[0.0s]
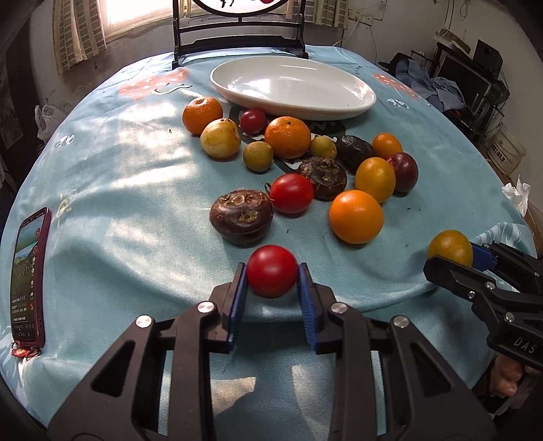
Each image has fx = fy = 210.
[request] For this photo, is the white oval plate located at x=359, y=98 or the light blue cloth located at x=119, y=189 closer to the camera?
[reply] light blue cloth
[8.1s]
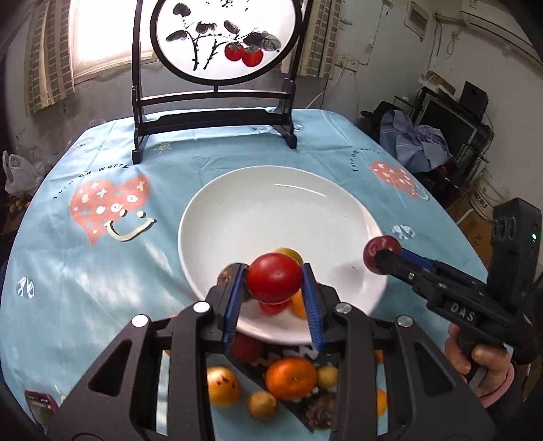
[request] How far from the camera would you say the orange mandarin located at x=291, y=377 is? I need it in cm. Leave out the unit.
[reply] 13
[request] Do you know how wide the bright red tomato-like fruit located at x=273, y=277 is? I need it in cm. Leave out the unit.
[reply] 3
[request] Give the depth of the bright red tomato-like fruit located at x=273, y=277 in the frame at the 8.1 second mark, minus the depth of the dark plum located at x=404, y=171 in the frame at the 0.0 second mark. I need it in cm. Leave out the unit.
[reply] -5
